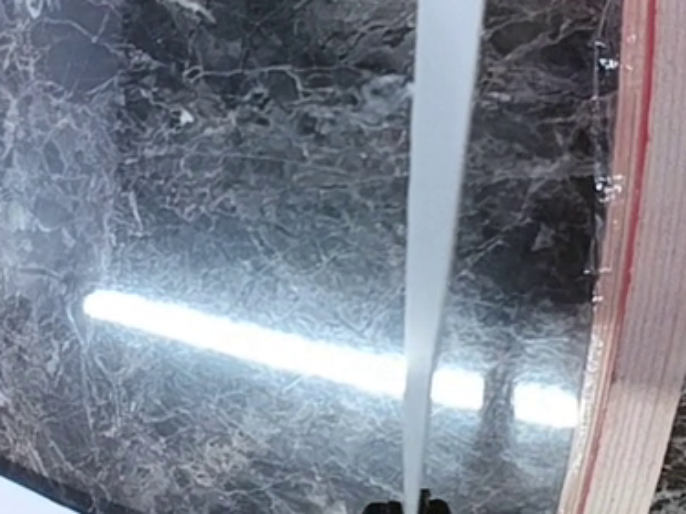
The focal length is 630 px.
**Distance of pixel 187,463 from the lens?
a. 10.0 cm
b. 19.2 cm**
b

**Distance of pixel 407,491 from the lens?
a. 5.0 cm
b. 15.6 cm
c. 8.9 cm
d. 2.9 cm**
b

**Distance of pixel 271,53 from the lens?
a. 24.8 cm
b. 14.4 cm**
b

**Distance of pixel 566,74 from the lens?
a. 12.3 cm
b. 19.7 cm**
a

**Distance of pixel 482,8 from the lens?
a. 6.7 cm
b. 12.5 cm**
b

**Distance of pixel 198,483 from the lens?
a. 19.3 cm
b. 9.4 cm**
a

